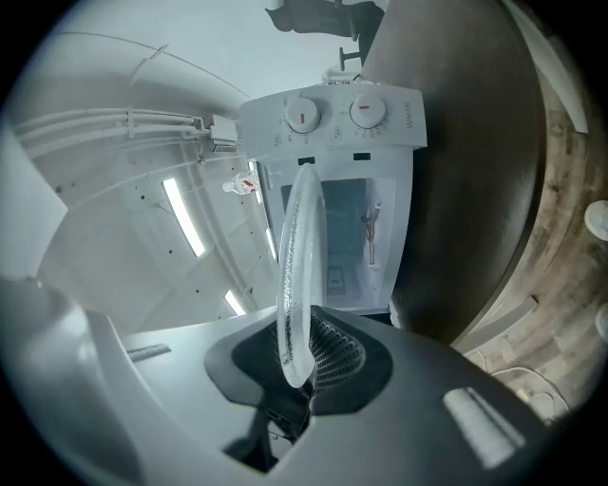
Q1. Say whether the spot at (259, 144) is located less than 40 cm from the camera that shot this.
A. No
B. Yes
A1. B. Yes

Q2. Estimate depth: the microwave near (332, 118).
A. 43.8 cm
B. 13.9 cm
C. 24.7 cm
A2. B. 13.9 cm

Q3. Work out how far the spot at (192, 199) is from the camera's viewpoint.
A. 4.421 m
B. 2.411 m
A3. B. 2.411 m

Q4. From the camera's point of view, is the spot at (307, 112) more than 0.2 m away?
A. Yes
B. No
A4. B. No

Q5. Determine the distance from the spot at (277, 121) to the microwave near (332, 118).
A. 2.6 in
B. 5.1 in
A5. A. 2.6 in

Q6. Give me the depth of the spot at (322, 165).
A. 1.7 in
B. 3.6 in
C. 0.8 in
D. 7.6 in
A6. D. 7.6 in

